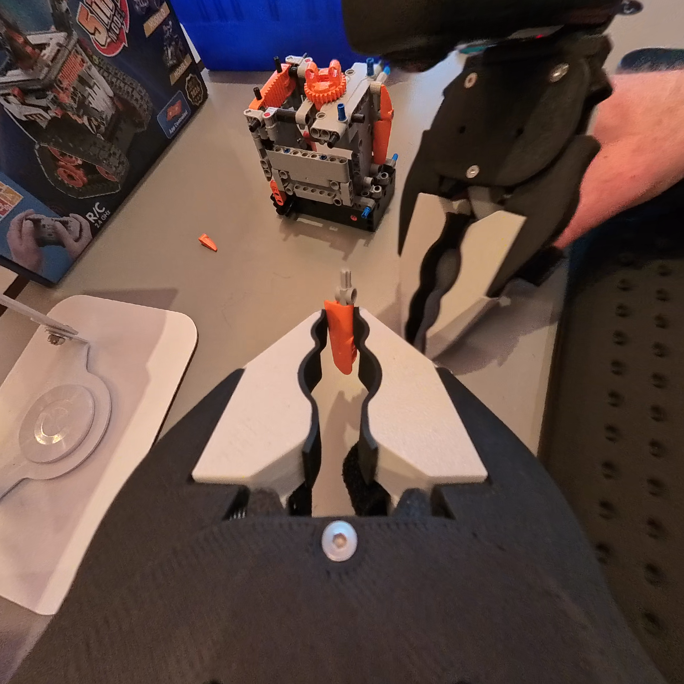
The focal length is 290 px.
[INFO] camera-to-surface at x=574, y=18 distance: 0.105 m
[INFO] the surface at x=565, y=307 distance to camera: 0.221 m
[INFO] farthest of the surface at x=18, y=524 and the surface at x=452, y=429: The surface at x=18, y=524
